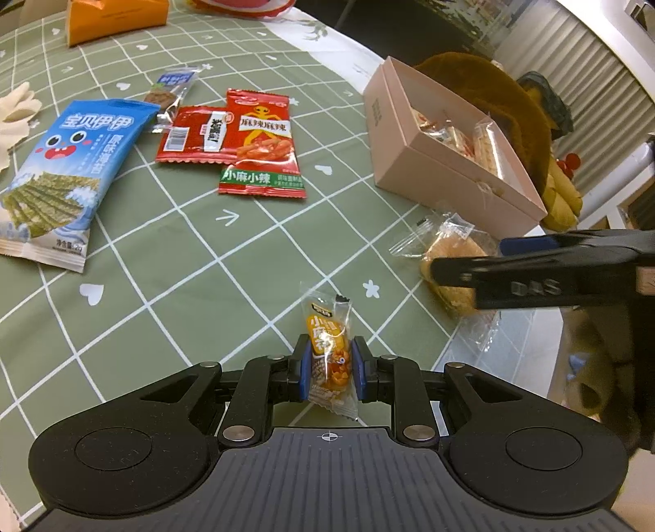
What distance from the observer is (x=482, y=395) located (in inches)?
3.06

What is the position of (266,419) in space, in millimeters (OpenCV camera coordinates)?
(-15, 37, 68)

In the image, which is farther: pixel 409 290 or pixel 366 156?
pixel 366 156

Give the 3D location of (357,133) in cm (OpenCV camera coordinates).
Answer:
(3.2, -14.7, 30.3)

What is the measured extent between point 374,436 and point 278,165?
204mm

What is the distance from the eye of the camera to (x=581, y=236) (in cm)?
16.6

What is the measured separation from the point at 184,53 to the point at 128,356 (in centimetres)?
34.5

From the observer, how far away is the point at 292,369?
0.341 feet

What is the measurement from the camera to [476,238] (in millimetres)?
299

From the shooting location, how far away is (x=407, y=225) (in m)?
0.258

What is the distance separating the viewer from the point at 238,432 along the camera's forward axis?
0.060 meters

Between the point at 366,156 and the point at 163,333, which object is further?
the point at 366,156

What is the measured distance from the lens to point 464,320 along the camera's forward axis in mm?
236

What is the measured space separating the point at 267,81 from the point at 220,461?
0.353 meters

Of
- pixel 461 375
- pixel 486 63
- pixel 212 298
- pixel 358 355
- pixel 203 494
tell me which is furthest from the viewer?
pixel 486 63

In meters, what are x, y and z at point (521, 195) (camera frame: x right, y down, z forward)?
(0.197, -0.077, 0.261)

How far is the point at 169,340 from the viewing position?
140 millimetres

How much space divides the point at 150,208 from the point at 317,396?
15.1cm

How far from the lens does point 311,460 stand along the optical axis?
5.3 centimetres

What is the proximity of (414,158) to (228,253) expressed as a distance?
0.167m

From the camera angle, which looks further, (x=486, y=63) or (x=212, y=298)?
(x=486, y=63)

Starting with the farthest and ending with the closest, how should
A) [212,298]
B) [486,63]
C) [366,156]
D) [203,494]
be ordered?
[486,63] → [366,156] → [212,298] → [203,494]

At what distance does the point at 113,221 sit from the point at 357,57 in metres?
0.472
